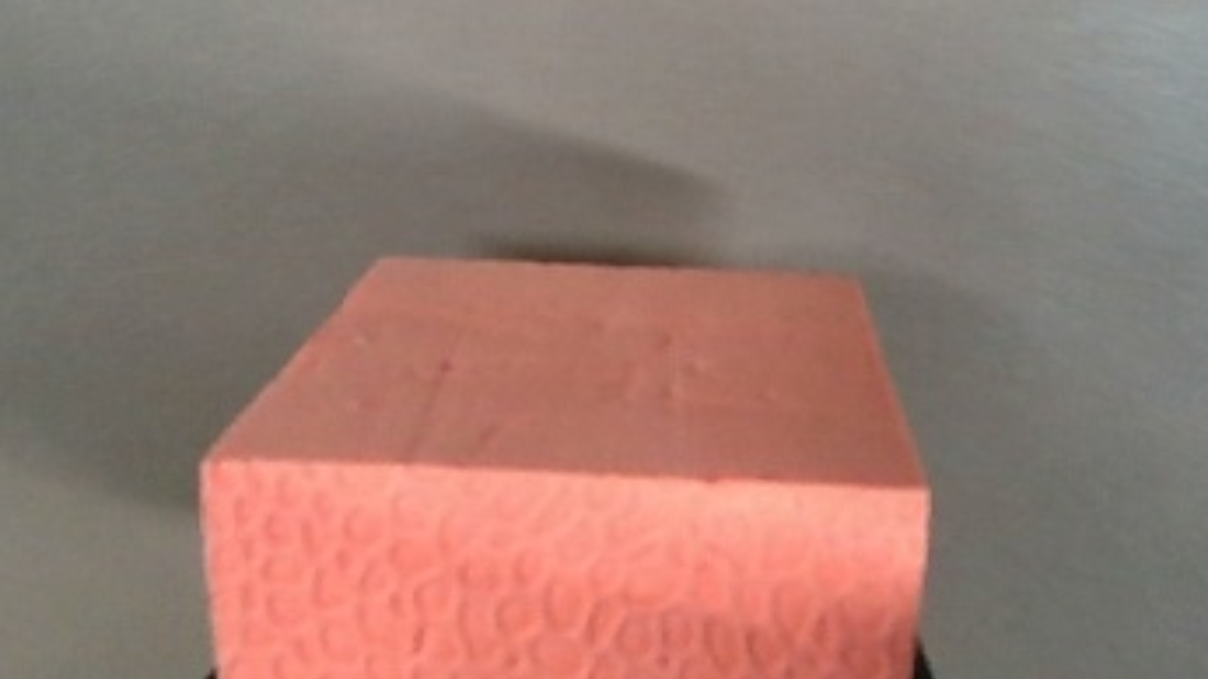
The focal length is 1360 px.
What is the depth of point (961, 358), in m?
0.204
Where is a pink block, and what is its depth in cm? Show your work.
Position in the image: (568, 533)
Edge pixels: (215, 623), (915, 623)
Size in the image = 915 − 215 = 700 px
Actual size ≈ 5.8 cm
Depth = focal length × actual size / size in the image = 1360 × 5.8 / 700 = 11.3 cm
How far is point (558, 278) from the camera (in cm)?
16.1
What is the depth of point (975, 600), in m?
0.212
